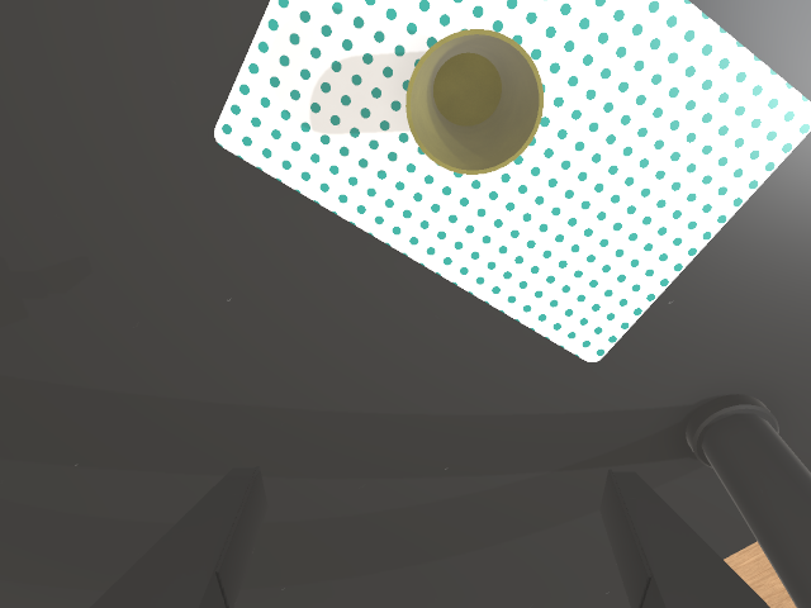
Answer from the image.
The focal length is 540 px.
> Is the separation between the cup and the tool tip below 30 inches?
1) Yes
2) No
1
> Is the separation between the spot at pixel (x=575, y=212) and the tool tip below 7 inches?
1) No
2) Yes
1
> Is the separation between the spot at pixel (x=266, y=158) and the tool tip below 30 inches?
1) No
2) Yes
2
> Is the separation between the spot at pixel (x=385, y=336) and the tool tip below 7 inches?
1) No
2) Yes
1
